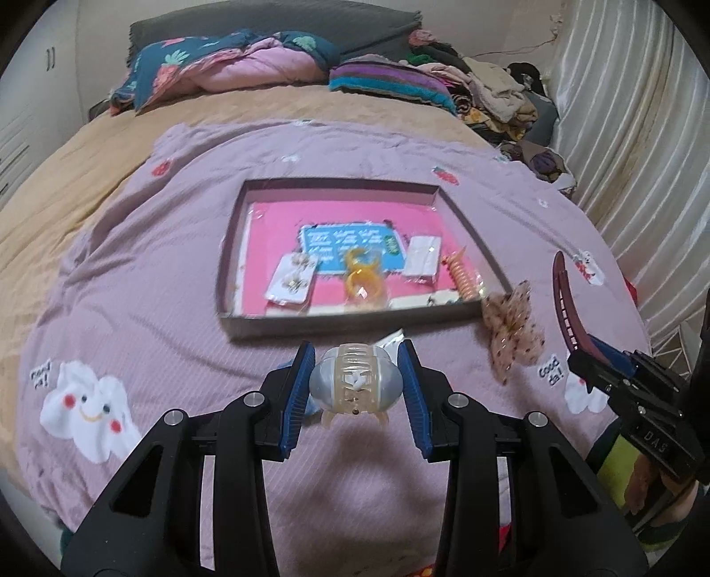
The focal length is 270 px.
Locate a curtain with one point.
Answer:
[621,133]

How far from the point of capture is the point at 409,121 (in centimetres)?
78.2

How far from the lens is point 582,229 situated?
48.9 centimetres

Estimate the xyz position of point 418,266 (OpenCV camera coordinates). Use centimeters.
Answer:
(7.3, -1.9, 30.4)

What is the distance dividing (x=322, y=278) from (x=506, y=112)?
1804mm

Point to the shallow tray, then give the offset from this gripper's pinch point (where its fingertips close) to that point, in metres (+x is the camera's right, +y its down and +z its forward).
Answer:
(337, 322), offset (-0.013, -0.002, 0.097)

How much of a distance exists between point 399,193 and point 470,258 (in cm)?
15.0

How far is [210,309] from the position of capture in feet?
0.795

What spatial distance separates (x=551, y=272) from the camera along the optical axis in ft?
1.205

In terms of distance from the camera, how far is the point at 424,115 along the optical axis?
0.890 m

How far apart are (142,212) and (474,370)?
0.458 metres

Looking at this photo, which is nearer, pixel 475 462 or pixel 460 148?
pixel 475 462

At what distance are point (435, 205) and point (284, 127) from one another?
0.393 metres

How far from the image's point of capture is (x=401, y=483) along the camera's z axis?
0.170m

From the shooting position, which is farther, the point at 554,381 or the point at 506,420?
the point at 554,381

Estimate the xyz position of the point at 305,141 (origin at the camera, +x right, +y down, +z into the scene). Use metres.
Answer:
(-0.101, -0.291, 0.504)

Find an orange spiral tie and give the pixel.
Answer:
[462, 275]

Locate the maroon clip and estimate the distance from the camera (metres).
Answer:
[566,302], 0.150 metres

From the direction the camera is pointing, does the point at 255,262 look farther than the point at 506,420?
Yes

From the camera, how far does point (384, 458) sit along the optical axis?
184 millimetres

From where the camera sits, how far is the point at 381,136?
1.955 ft
